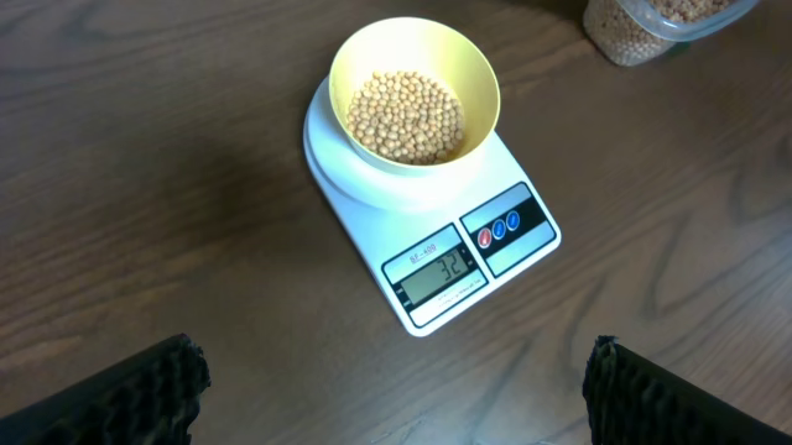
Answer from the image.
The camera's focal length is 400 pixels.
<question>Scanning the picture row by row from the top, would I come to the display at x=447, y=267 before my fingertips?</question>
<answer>yes</answer>
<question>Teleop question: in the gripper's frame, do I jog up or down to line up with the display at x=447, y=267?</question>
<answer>down</answer>
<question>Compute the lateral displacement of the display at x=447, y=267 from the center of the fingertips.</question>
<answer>right: 3.7 cm</answer>
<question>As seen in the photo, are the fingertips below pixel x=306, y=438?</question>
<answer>no</answer>
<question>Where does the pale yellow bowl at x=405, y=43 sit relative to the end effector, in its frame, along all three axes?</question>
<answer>right: 0.4 cm, up: 6.0 cm, forward: 26.0 cm</answer>
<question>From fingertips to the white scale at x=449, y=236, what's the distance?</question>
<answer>22.2 cm</answer>
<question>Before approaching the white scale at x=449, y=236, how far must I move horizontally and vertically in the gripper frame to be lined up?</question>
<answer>right: 3.9 cm, down: 7.5 cm</answer>
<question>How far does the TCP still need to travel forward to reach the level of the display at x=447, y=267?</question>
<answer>19.1 cm</answer>
